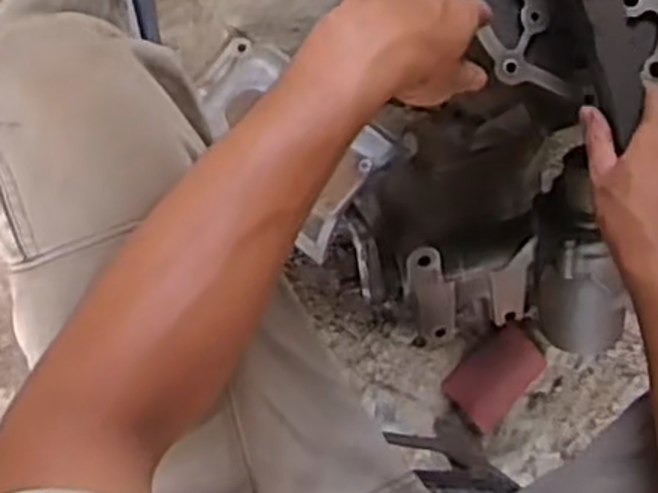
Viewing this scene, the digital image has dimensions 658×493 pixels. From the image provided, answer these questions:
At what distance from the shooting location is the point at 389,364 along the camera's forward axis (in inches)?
34.92

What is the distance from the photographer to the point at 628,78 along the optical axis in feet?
2.022

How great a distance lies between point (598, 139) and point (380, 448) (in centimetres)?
26.3

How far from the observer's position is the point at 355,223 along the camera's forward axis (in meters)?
0.815

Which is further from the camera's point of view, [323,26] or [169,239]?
[323,26]

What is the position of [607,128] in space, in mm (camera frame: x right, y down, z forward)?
(195, -83, 616)

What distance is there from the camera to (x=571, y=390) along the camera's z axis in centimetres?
89.8

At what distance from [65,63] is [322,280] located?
505mm

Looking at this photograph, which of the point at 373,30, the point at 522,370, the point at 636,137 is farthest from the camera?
the point at 522,370

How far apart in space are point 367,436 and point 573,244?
0.311 m

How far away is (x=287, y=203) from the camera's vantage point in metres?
0.416

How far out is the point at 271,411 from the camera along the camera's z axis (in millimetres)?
490

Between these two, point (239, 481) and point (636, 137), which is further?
point (636, 137)

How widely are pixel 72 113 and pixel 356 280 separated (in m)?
0.470

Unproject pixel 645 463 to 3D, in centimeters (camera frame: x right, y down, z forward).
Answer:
(19.3, 13.2, 54.1)

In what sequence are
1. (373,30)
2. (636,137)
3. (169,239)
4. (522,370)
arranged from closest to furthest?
(169,239) < (373,30) < (636,137) < (522,370)

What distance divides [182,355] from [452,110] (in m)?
0.546

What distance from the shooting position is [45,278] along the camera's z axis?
42.6cm

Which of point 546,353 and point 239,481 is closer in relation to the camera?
point 239,481

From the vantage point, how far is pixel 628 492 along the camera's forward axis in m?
0.539

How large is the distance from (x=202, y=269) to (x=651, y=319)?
0.295 metres

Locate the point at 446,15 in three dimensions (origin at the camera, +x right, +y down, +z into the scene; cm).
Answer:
(6.3, -12.4, 47.6)

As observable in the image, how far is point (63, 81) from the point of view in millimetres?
411
